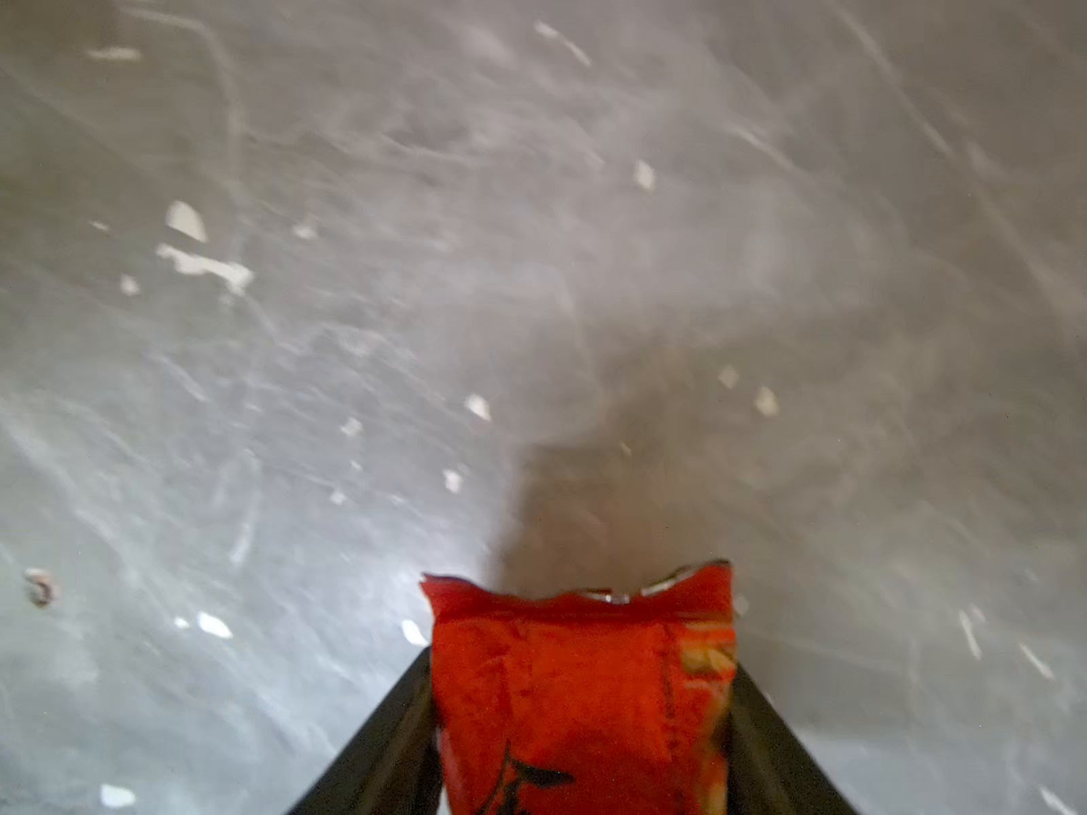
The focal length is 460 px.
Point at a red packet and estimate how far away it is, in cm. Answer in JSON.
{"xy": [633, 725], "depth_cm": 7.4}
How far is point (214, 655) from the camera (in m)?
0.123
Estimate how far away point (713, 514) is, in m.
0.106
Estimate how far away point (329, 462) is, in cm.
11.4
